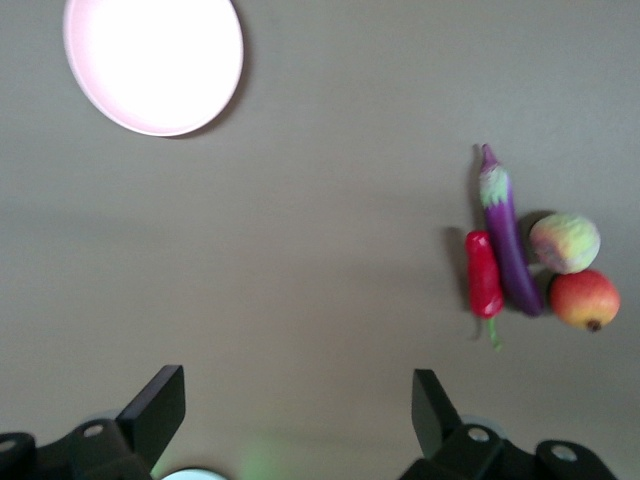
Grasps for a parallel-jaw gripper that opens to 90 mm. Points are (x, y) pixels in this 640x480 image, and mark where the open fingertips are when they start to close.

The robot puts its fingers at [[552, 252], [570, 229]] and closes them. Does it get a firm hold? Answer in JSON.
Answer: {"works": false, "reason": "too_narrow"}

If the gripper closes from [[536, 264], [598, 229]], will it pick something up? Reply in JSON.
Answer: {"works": true}

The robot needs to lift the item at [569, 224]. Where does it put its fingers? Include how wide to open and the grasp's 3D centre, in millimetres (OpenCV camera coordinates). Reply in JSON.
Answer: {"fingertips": [[545, 272], [580, 210]], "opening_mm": 90, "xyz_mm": [313, -3, 502]}

